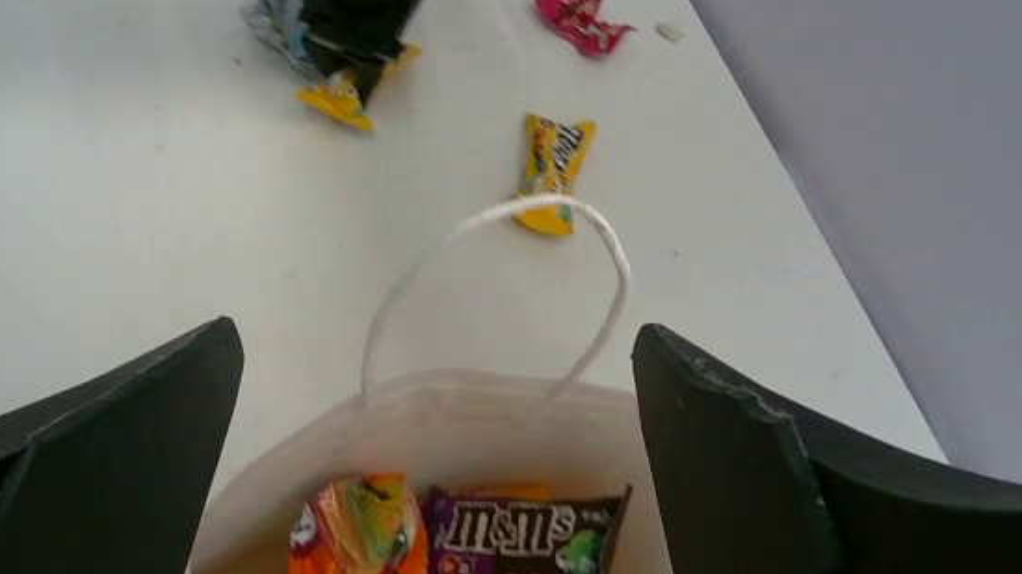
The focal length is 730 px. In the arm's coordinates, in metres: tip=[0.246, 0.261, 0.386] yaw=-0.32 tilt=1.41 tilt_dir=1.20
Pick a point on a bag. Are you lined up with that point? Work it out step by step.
Bag: pixel (443, 426)
Where the gripper would land, going straight down: (342, 494)
Error right in the image ≈ 0.038 m
Error up in the image ≈ 0.028 m
Image right, in the arm's axes = (cos(yaw), sin(yaw)) = (cos(-0.32), sin(-0.32)) = (0.949, -0.315)
Image up, in the arm's axes = (-sin(yaw), cos(yaw)) = (0.315, 0.949)
Move = error right × image right + error up × image up = 0.038 × (0.949, -0.315) + 0.028 × (0.315, 0.949) = (0.045, 0.015) m
New position = tip + move = (0.246, 0.261) + (0.045, 0.015) = (0.291, 0.276) m
Distance to move = √(0.045² + 0.015²) = 0.047 m
Lined up (within 0.02 m)? 0.047 ≥ 0.02, so no
